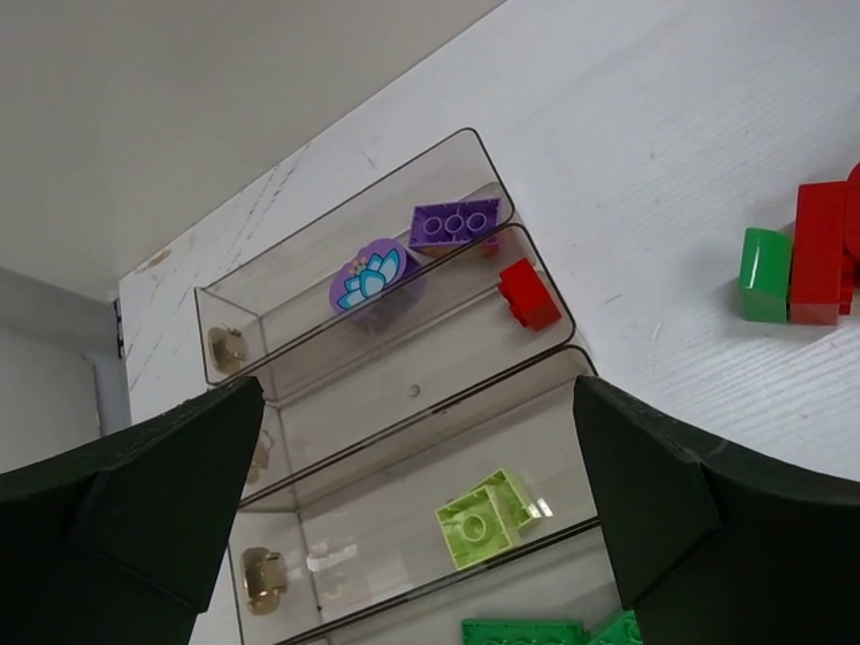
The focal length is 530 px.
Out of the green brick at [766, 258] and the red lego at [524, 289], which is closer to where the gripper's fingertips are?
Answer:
red lego
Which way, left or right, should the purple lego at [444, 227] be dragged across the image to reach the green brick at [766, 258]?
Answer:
right
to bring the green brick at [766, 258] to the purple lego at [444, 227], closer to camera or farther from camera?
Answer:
farther
